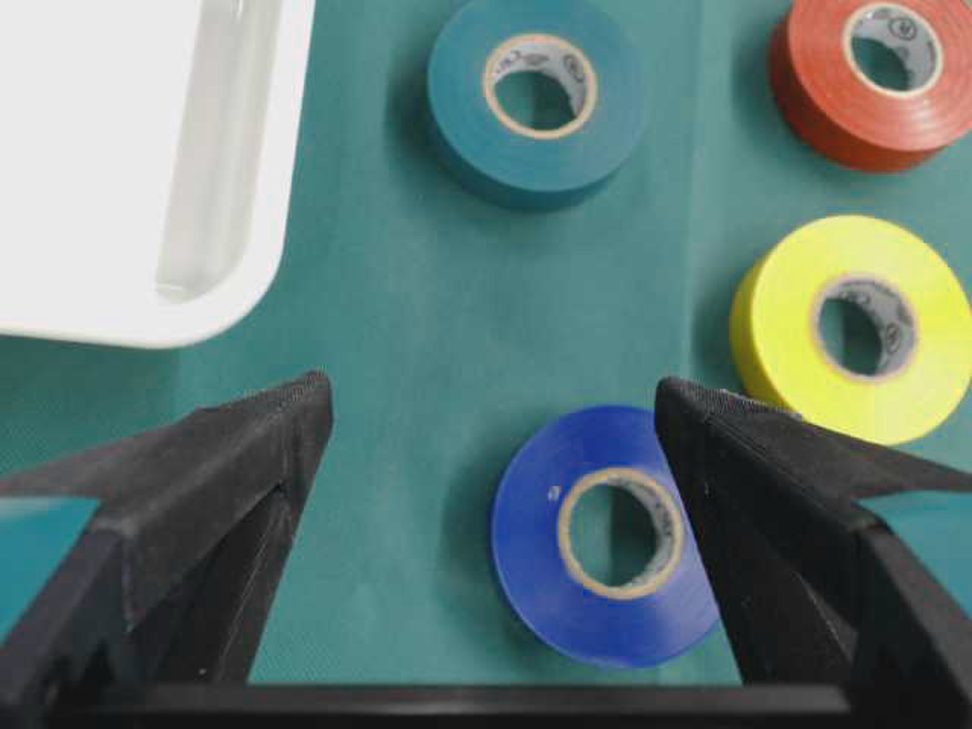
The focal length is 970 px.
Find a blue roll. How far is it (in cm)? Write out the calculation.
Location: (518, 166)
Opposite edges: (430, 104), (644, 104)
Size in pixels = 644 − 430 = 214 px
Real size ≈ 6.9 cm
Depth = focal length × real size ÷ size in pixels = 970 × 6.9 ÷ 214 = 31.3 cm
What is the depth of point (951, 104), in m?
0.33
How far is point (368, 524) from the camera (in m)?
0.29
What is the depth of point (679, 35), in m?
0.34
